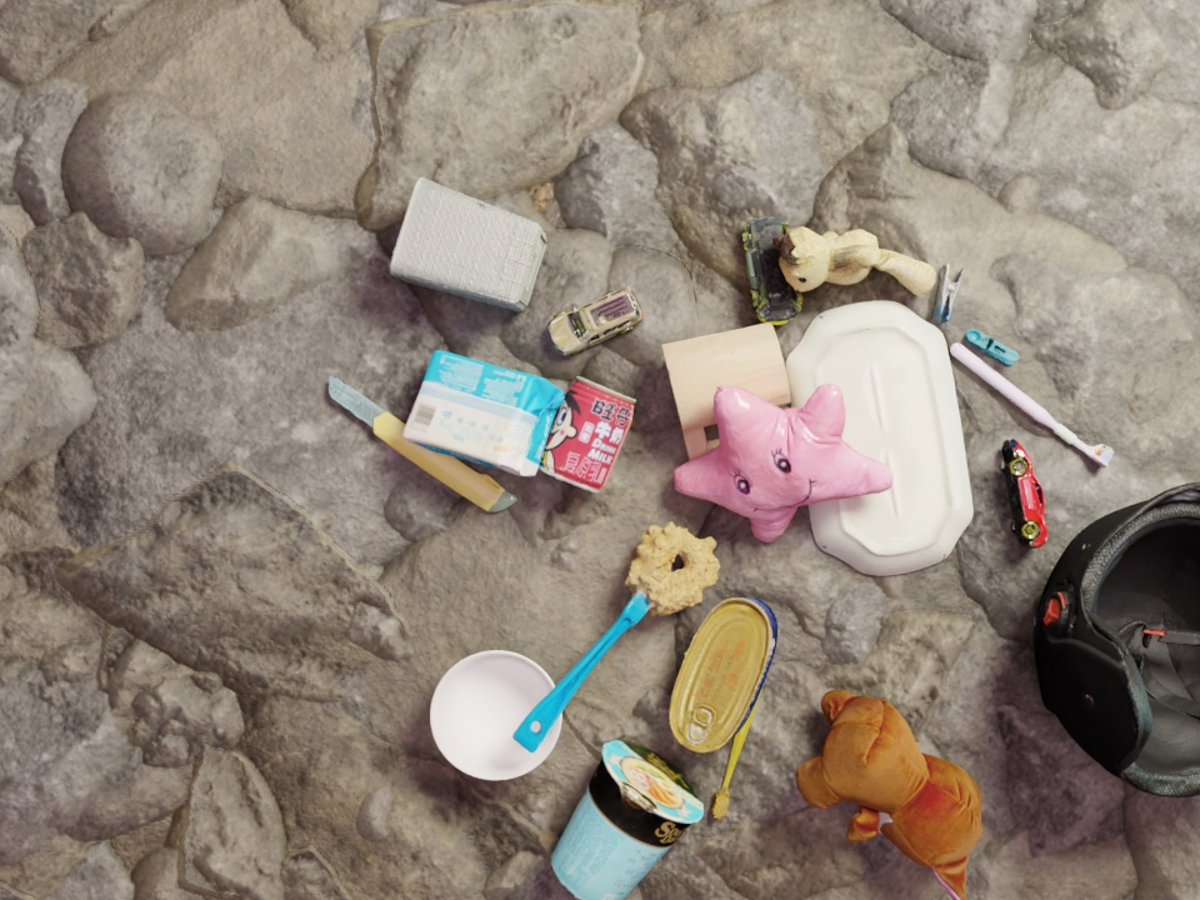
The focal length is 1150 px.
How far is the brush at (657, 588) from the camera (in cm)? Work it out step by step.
Edge pixels: (682, 526), (535, 752)
True span across the line of sight ≈ 24.6 cm
Apparent span = √((682 − 535)² + (752 − 526)²) = 270 px
Distance from the camera = focal length × true span ÷ apparent span = 1150 × 24.6 ÷ 270 = 104.8 cm
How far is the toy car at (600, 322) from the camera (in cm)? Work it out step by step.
Edge pixels: (550, 341), (638, 303)
True span across the line of sight ≈ 9.0 cm
Apparent span = √((638 − 550)² + (341 − 303)²) = 96 px
Distance from the camera = focal length × true span ÷ apparent span = 1150 × 9.0 ÷ 96 = 107.8 cm
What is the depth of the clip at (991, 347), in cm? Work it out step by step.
Edge pixels: (965, 332), (1017, 361)
True span across the line of sight ≈ 5.7 cm
Apparent span = √((1017 − 965)² + (361 − 332)²) = 60 px
Distance from the camera = focal length × true span ÷ apparent span = 1150 × 5.7 ÷ 60 = 109.2 cm
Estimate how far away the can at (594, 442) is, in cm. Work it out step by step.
Edge pixels: (607, 387), (567, 483)
True span across the line of sight ≈ 9.6 cm
Apparent span = √((607 − 567)² + (483 − 387)²) = 104 px
Distance from the camera = focal length × true span ÷ apparent span = 1150 × 9.6 ÷ 104 = 106.2 cm
